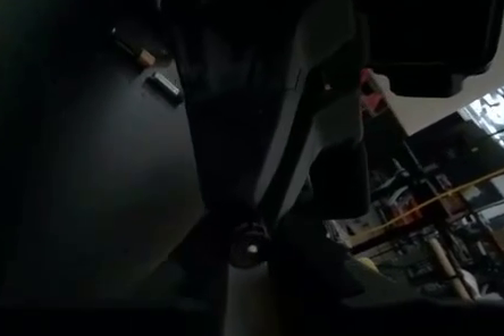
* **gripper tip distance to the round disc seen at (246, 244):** 2.2 centimetres
